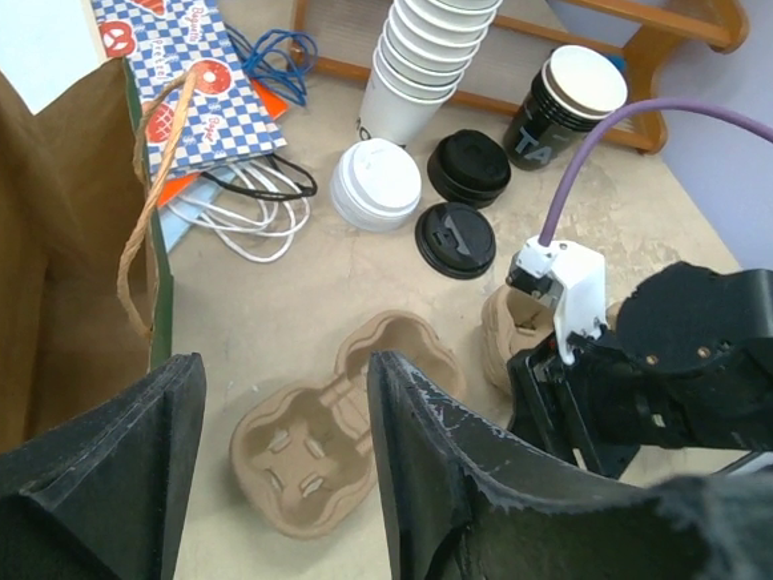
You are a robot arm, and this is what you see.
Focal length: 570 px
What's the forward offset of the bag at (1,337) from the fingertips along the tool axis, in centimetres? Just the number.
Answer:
12.8
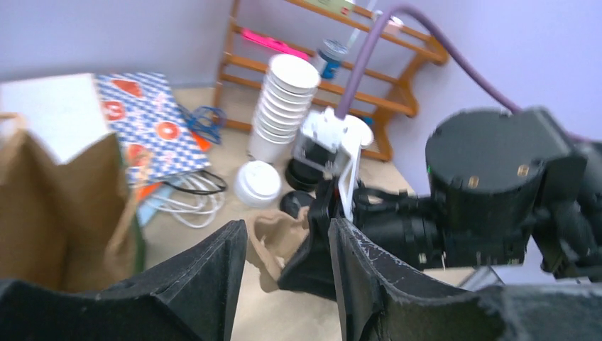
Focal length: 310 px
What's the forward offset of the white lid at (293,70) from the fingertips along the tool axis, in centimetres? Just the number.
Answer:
39.5
